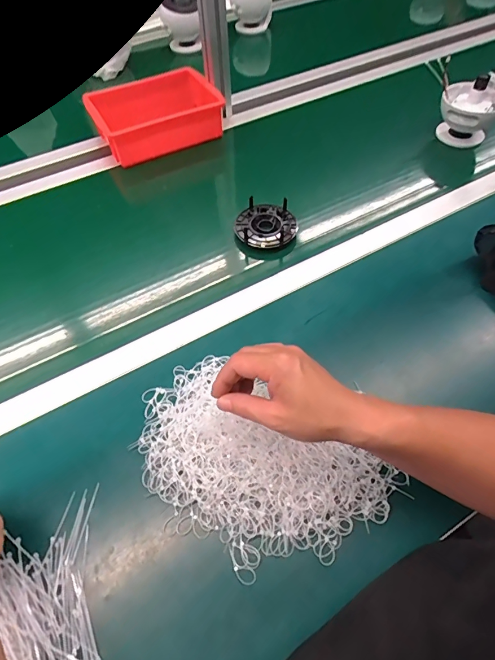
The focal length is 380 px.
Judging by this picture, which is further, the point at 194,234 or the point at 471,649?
the point at 194,234

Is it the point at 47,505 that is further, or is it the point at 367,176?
the point at 367,176

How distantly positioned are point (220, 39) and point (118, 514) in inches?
30.23

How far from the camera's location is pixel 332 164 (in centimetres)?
103.5

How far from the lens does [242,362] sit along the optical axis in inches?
13.55

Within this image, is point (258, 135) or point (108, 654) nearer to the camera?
point (108, 654)

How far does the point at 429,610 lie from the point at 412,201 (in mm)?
630

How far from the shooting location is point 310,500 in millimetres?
399

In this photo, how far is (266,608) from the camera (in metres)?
0.366

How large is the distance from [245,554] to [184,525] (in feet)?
0.227

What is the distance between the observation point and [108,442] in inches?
17.73

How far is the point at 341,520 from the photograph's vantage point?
400 mm

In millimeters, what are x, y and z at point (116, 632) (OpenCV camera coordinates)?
(-122, 281, 359)

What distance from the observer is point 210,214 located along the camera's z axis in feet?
3.304

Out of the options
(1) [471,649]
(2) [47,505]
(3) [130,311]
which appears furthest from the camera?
(3) [130,311]

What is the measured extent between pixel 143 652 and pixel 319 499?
0.211 metres

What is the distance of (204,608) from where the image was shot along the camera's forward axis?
14.56 inches

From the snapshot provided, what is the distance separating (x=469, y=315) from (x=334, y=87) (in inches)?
26.79

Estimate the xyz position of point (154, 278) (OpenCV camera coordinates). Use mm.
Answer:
(-258, -144, 1067)

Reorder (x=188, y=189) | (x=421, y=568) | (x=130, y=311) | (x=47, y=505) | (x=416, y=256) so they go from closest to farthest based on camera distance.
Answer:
(x=421, y=568) → (x=47, y=505) → (x=130, y=311) → (x=416, y=256) → (x=188, y=189)

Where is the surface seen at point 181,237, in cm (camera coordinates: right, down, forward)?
(-17.7, -24.6, 103.0)

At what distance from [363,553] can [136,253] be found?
34.18 inches

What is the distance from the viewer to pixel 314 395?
1.073ft
